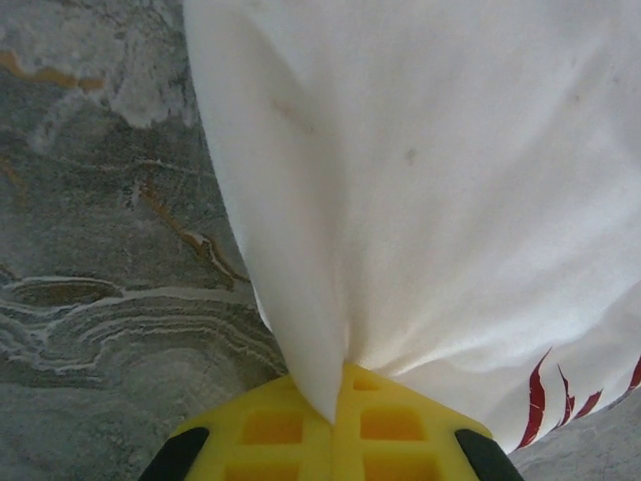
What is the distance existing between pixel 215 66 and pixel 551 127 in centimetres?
9.8

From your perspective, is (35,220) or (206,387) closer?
(35,220)

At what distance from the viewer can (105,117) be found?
66 mm

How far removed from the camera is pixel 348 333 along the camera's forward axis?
96mm

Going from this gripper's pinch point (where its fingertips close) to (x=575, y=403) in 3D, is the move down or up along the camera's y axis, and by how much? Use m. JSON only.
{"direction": "down", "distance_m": 0.019}

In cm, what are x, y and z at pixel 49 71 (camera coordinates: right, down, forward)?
(-4.3, -2.7, 6.1)

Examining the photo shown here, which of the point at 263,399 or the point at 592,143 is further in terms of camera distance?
the point at 592,143

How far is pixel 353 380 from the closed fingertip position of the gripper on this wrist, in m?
0.014

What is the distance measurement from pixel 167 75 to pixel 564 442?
19.3 cm

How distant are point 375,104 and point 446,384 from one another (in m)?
0.079

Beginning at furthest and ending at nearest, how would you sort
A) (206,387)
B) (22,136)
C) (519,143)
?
(519,143) → (206,387) → (22,136)

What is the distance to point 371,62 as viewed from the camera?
3.41 inches

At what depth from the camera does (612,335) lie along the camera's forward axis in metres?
0.140

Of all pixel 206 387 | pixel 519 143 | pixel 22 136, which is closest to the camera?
pixel 22 136

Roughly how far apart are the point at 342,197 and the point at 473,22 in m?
0.055

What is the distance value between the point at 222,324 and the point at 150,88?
48 mm

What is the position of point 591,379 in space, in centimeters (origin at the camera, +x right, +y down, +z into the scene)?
(9.1, 4.7, 13.3)

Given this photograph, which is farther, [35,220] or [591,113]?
[591,113]

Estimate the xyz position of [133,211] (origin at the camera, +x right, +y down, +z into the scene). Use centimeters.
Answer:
(-3.5, -0.5, 7.1)

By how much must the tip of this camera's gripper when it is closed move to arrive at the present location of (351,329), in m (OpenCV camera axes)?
(0.005, -0.014, 0.003)

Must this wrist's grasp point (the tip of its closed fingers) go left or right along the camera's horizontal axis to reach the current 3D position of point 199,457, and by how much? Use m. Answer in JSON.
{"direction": "left", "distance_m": 0.019}

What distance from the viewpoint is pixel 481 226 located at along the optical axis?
0.109 metres

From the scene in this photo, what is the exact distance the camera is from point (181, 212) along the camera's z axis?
7.5 centimetres

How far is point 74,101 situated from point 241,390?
6.6 centimetres

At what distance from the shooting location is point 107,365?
0.247ft

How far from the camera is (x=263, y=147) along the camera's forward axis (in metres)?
0.076

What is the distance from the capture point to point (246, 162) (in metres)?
0.075
